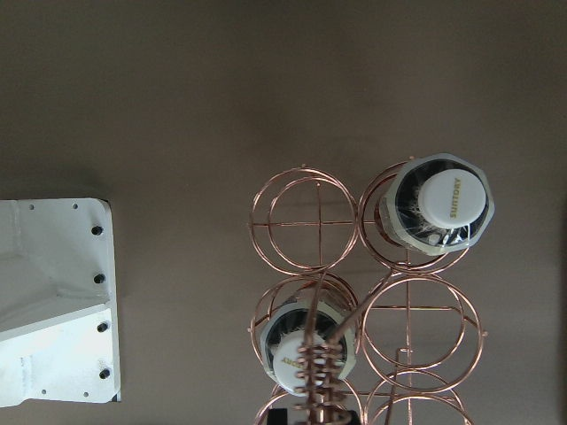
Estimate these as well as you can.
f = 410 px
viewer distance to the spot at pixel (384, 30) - 0.455 m
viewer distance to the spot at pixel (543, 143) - 0.441 m
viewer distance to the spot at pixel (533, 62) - 0.437 m
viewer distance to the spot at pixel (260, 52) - 0.474 m
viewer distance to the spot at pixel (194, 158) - 0.493 m
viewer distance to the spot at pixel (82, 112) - 0.508 m
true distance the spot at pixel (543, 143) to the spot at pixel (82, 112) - 0.533 m
